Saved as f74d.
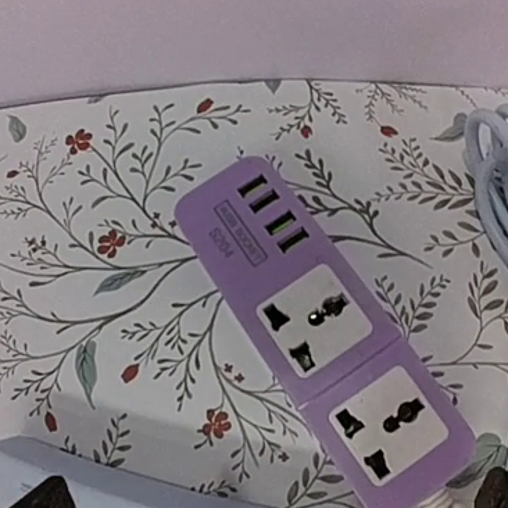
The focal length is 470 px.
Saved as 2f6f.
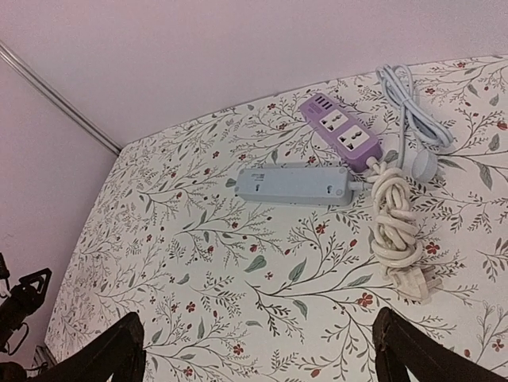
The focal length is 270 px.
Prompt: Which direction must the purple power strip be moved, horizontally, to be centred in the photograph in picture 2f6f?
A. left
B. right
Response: A

